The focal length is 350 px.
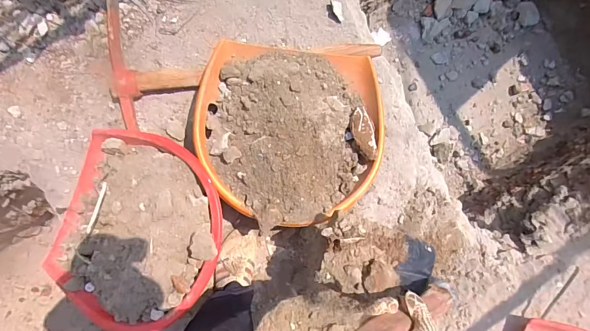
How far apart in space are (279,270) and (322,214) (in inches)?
9.79

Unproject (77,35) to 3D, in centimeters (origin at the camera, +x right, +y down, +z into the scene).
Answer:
(-59.9, -35.8, 96.3)

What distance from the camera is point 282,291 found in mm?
947

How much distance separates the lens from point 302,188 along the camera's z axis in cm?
75.8

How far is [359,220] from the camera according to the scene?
0.711m

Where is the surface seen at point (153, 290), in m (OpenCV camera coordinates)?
(-0.305, 0.269, 0.751)

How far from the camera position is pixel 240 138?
80.2 cm

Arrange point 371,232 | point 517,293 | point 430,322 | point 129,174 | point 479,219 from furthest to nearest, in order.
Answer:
point 479,219 > point 517,293 > point 129,174 > point 371,232 > point 430,322

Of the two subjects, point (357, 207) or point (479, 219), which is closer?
point (357, 207)

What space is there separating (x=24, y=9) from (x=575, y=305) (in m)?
1.815

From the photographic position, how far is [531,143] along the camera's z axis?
1.806 m

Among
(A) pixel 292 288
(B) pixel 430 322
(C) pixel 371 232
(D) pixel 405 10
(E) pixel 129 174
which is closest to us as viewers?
(B) pixel 430 322

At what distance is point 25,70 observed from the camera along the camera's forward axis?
0.946 m

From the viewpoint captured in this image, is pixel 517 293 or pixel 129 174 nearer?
pixel 129 174

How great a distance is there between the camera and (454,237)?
1.106 meters

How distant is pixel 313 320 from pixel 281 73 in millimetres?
702

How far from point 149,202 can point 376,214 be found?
0.606 meters

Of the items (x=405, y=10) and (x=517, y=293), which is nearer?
(x=517, y=293)

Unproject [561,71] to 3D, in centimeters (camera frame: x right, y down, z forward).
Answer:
(141.5, -49.8, 186.2)

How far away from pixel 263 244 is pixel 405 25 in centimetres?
140.0

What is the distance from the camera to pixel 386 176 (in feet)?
3.196

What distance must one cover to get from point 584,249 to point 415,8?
4.272 ft

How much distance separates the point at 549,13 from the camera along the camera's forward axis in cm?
183.1
